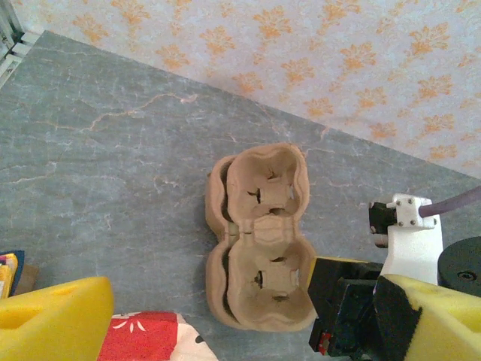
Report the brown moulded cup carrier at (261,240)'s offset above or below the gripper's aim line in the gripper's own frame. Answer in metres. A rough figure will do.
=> Go 0.15 m down.
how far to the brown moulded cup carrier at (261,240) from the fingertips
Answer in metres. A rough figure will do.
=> Looks like 0.27 m.
